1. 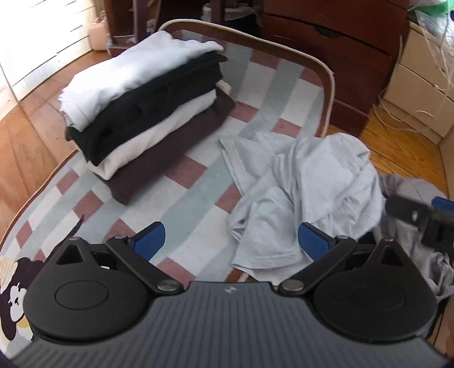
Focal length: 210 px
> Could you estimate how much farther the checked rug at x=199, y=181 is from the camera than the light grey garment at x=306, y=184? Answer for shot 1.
The checked rug at x=199, y=181 is 0.097 metres farther back.
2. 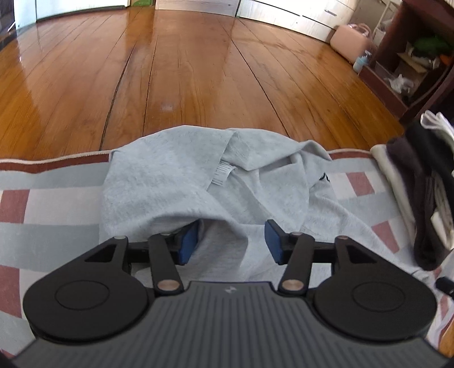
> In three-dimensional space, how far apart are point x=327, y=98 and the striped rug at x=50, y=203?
The distance is about 0.660 metres.
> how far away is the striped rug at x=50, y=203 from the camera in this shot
Its depth is about 0.180 metres.
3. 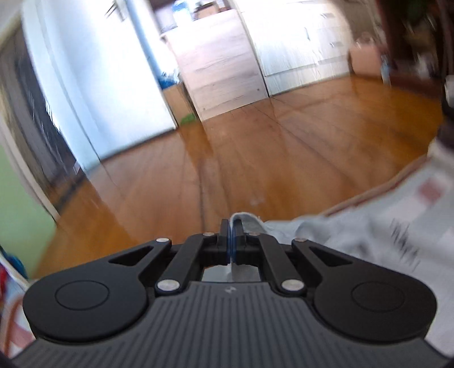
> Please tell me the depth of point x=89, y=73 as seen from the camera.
1.127 metres.
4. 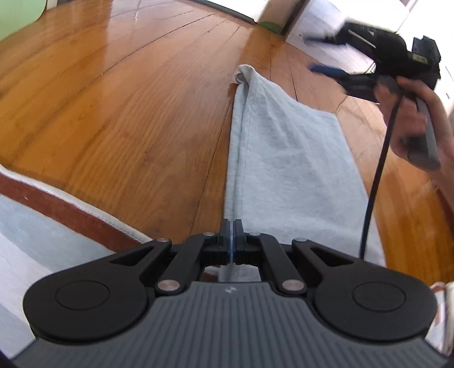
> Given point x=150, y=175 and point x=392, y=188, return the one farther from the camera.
Point x=392, y=188 is farther.
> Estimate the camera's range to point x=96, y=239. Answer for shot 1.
0.357 metres, roughly.
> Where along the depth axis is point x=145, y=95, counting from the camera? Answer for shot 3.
Its depth is about 1.285 metres.
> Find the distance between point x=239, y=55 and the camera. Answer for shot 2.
0.533 metres, roughly.
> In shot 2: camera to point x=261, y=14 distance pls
Roughly 0.910 metres from the viewpoint.
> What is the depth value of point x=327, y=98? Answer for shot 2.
0.529 metres or so.
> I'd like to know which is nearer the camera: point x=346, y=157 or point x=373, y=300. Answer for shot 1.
Point x=373, y=300 is nearer.
